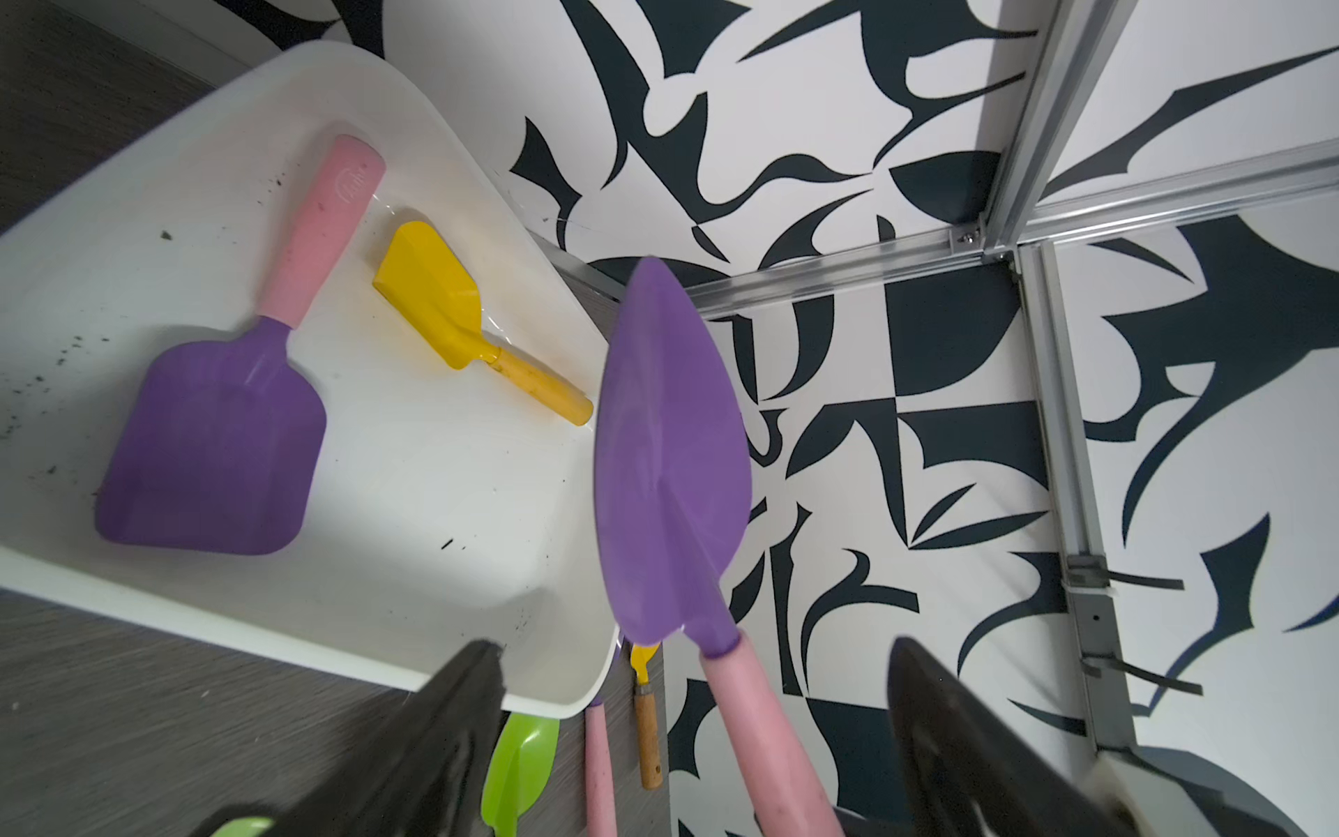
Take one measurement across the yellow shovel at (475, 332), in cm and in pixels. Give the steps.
True size ≈ 15.2 cm
Edges: (391, 244), (543, 403)
Apparent size = √((543 − 391)² + (403 − 244)²) = 220 px
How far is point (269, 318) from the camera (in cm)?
22.1
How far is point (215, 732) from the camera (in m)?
0.210
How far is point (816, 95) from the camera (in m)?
0.332
